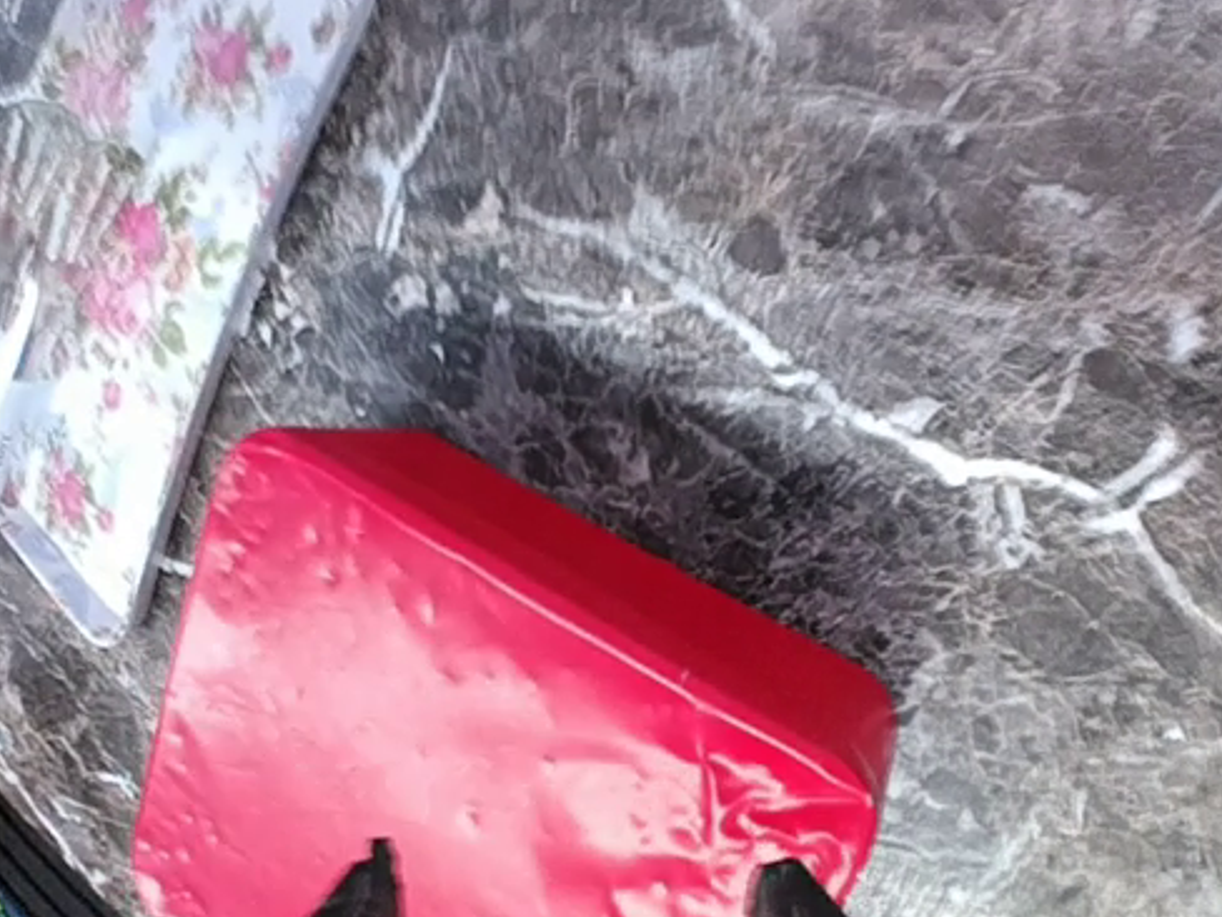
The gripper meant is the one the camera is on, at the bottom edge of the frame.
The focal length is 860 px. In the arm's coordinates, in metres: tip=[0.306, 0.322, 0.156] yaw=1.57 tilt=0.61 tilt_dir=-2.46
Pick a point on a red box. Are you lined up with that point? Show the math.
Red box: pixel (497, 740)
Spot straight below the gripper: (726, 737)
Gap right in the picture ≈ -0.052 m
Gap up in the picture ≈ -0.007 m
Picture right, in the arm's axes = (cos(yaw), sin(yaw)) = (cos(1.57), sin(1.57)) = (0.001, 1.000)
Picture up, in the arm's axes = (-sin(yaw), cos(yaw)) = (-1.000, 0.001)
Move = gap right × picture right + gap up × picture up = -0.052 × (0.001, 1.000) + (-0.007) × (-1.000, 0.001) = (0.007, -0.052) m
Goal = tip + move = (0.306, 0.322) + (0.007, -0.052) = (0.313, 0.270) m
Length of the move = √(0.007² + (-0.052)²) = 0.052 m
Lined up (within 0.02 m)? 0.052 ≥ 0.02, so no
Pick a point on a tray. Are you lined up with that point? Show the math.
Tray: pixel (171, 164)
Spot straight below the gripper: (726, 737)
Gap right in the picture ≈ -0.236 m
Gap up in the picture ≈ 0.179 m
Picture right, in the arm's axes = (cos(yaw), sin(yaw)) = (cos(1.57), sin(1.57)) = (0.001, 1.000)
Picture up, in the arm's axes = (-sin(yaw), cos(yaw)) = (-1.000, 0.001)
Move = gap right × picture right + gap up × picture up = -0.236 × (0.001, 1.000) + 0.179 × (-1.000, 0.001) = (-0.179, -0.236) m
Goal = tip + move = (0.306, 0.322) + (-0.179, -0.236) = (0.127, 0.086) m
Length of the move = √((-0.179)² + (-0.236)²) = 0.296 m
Lined up (within 0.02 m)? 0.296 ≥ 0.02, so no
